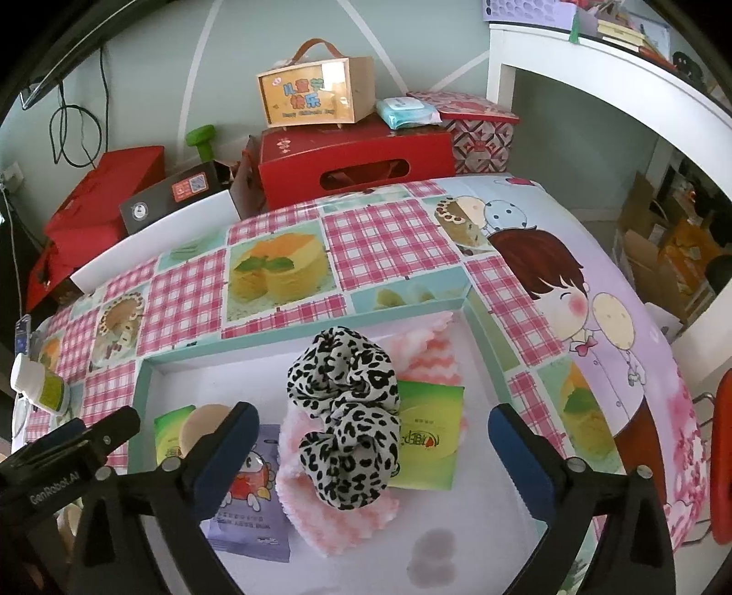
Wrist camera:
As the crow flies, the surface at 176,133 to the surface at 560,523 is 79.0cm.
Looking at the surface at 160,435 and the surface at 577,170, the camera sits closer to the surface at 160,435.
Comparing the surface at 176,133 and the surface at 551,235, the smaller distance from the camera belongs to the surface at 551,235.
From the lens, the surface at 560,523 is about 4.3cm away.
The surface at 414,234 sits 29.0cm from the camera.
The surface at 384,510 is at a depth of 13.7cm.
